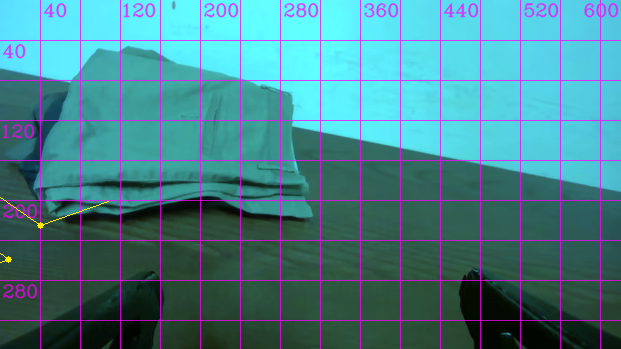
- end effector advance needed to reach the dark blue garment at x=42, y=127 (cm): 25.2
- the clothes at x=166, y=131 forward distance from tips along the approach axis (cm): 25.6
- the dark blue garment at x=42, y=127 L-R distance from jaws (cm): 29.1 to the left
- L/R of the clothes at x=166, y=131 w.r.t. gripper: left
